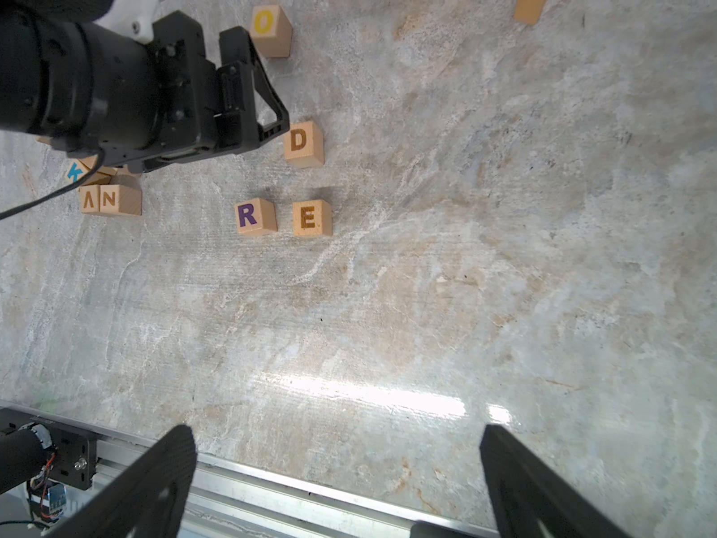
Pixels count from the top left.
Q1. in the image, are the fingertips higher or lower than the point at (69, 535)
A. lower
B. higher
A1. B

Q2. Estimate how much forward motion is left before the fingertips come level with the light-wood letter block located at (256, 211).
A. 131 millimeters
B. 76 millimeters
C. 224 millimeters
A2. C

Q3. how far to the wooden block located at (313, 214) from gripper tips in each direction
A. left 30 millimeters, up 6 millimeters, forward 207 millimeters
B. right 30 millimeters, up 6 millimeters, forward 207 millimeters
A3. A

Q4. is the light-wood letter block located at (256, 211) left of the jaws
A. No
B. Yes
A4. B

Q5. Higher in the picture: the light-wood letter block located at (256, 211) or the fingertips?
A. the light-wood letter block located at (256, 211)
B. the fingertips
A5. A

